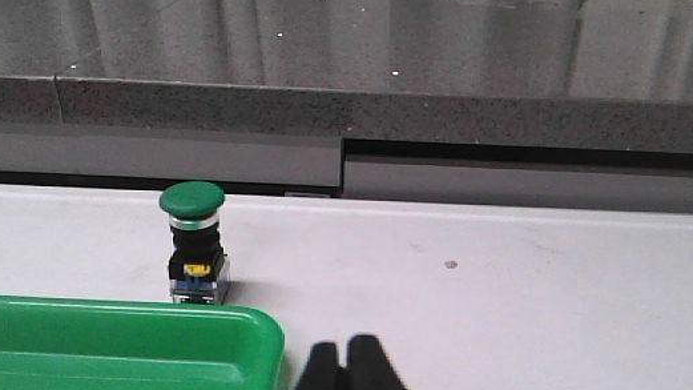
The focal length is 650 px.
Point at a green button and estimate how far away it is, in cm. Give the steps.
Pixel: (193, 198)
Endpoints: (160, 200), (224, 200)
Span in pixels = 224 - 160 = 64 px
Actual span: about 3.7 cm
Depth = focal length * actual span / span in pixels = 650 * 3.7 / 64 = 37.6 cm
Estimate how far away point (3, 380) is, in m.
0.357
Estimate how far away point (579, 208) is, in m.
0.550
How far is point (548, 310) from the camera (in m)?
0.424
